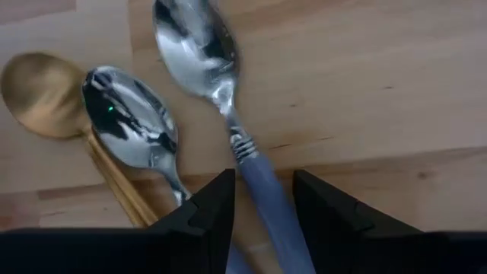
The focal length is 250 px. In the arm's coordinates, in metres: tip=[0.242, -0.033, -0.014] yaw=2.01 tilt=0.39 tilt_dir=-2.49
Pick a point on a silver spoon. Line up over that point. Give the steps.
Silver spoon: at (199, 46)
Spot straight below the gripper: (267, 182)
Gap right in the picture ~ -0.028 m
Gap up in the picture ~ 0.058 m
Picture right, in the arm's axes = (cos(yaw), sin(yaw)) = (cos(2.01), sin(2.01)) = (-0.425, 0.905)
Picture up, in the arm's axes = (-sin(yaw), cos(yaw)) = (-0.905, -0.425)
Move = gap right * picture right + gap up * picture up = -0.028 * (-0.425, 0.905) + 0.058 * (-0.905, -0.425) = (-0.041, -0.050) m
Goal = tip + move = (0.242, -0.033) + (-0.041, -0.050) = (0.201, -0.083) m
Distance to move = sqrt((-0.041)**2 + (-0.050)**2) = 0.065 m
Already lined up (within 0.02 m)? 0.065 >= 0.02, so no
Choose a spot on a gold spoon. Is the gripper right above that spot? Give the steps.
Gold spoon: at (42, 96)
Spot straight below the gripper: (267, 182)
Gap right in the picture ~ -0.101 m
Gap up in the picture ~ 0.039 m
Picture right, in the arm's axes = (cos(yaw), sin(yaw)) = (cos(2.01), sin(2.01)) = (-0.425, 0.905)
Picture up, in the arm's axes = (-sin(yaw), cos(yaw)) = (-0.905, -0.425)
Move = gap right * picture right + gap up * picture up = -0.101 * (-0.425, 0.905) + 0.039 * (-0.905, -0.425) = (0.008, -0.108) m
Goal = tip + move = (0.242, -0.033) + (0.008, -0.108) = (0.250, -0.141) m
Distance to move = sqrt(0.008**2 + (-0.108)**2) = 0.108 m
Lined up (within 0.02 m)? 0.108 >= 0.02, so no
